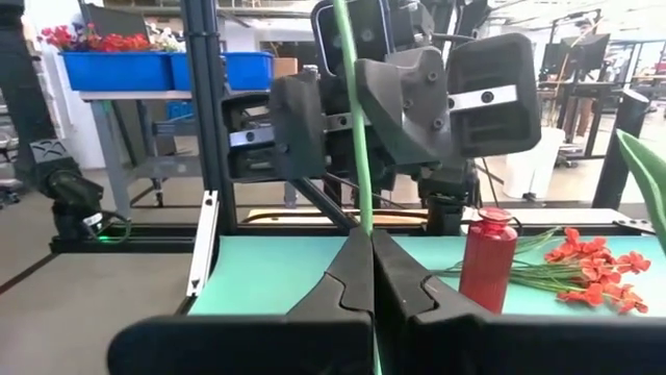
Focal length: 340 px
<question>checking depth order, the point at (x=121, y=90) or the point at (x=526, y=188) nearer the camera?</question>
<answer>The point at (x=121, y=90)</answer>
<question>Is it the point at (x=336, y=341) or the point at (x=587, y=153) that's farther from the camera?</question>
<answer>The point at (x=587, y=153)</answer>
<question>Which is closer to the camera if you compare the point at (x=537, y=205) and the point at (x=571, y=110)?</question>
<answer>The point at (x=537, y=205)</answer>
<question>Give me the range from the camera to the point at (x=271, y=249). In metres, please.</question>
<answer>0.52 m</answer>
